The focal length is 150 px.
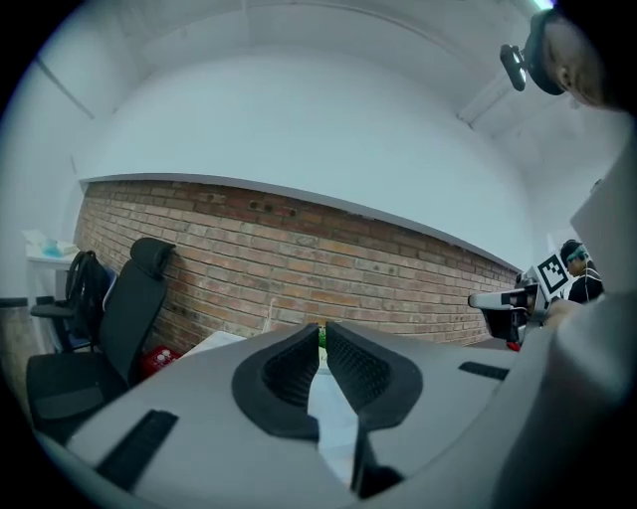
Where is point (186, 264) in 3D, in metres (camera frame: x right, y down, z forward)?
(-0.655, 0.062, 0.598)

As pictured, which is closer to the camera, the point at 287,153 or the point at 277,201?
the point at 287,153

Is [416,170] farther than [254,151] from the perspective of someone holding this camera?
Yes

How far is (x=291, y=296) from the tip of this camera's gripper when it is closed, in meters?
0.577

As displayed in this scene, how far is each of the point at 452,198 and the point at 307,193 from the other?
0.824 meters

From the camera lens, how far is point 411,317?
28.05 inches

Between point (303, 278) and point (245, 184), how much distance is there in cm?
48.8

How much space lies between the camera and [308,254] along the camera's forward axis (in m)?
0.682

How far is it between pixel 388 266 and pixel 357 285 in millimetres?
193

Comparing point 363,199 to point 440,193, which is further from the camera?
point 440,193

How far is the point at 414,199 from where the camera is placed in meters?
0.626

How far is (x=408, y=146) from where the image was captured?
0.665 m

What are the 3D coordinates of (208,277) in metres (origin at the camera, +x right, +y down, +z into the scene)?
(-0.523, 0.121, 0.609)

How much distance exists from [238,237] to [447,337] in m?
1.376

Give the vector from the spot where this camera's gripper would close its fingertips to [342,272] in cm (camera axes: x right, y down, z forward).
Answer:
(10.1, 4.3, 58.3)

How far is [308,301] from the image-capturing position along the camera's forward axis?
0.659m

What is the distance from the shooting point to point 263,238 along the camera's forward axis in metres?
0.664

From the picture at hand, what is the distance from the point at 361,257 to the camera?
712mm

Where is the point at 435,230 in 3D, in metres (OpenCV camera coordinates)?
(0.580, -0.112, 0.640)

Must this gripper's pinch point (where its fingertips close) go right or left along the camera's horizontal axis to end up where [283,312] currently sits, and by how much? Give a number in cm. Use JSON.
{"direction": "left", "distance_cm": 17.2}

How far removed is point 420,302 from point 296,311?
0.677m

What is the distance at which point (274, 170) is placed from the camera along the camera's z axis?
0.551m

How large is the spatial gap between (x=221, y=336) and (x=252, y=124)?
1.008m

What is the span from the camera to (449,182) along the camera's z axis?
0.684 meters

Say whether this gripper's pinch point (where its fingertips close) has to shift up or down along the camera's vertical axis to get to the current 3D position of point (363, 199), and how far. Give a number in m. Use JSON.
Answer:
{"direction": "up", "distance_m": 0.273}
